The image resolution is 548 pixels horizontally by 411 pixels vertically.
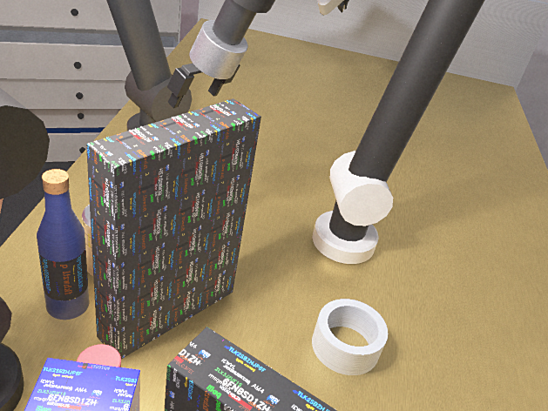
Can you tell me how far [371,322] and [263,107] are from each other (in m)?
0.724

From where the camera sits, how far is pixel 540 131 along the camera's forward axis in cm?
267.7

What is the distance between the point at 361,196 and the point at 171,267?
34.0 cm

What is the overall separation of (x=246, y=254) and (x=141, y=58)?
417 mm

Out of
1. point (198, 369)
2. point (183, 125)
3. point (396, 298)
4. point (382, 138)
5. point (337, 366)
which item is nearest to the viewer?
point (198, 369)

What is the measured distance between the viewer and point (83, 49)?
211.1cm

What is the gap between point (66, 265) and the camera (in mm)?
738

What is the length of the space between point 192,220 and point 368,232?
41.0 cm

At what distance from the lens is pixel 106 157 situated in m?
0.578

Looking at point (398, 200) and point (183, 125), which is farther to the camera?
point (398, 200)

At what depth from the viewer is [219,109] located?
0.696 m

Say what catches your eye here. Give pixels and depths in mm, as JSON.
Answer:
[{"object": "bottle", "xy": [62, 251], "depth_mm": 721}, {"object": "box", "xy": [168, 219], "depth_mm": 676}]

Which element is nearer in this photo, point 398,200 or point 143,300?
point 143,300

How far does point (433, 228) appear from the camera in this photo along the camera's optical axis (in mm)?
1113

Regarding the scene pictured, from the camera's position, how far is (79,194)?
1024 mm

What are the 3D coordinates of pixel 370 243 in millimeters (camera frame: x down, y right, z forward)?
(67, 171, 990)

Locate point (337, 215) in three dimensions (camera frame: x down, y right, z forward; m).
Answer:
(0.017, 0.110, 0.970)

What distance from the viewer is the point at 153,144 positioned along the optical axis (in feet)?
2.001
